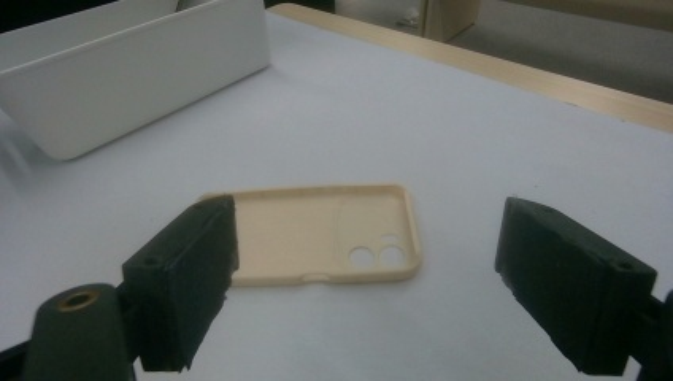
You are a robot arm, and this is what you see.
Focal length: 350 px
Give me the range from the camera to the case at pixel (316, 234).
A. 124 mm B. 252 mm C. 514 mm D. 61 mm
=> B.
For this image, is the spot at (92, 43) less than 200 mm away from the camera?
A. Yes B. No
=> B.
Estimate how far from the lens the spot at (308, 113) is.
A. 361 mm B. 251 mm
=> A.
Measure the straight-line distance from the case at pixel (316, 234) to the spot at (276, 116).
A. 161 mm B. 90 mm C. 289 mm
=> A.
which one closer to camera, the spot at (342, 205) or the spot at (667, 113)?
A. the spot at (342, 205) B. the spot at (667, 113)
=> A.
Measure the straight-line distance from the spot at (667, 113) to the spot at (92, 43).
A. 546 mm B. 884 mm C. 1433 mm
=> A.
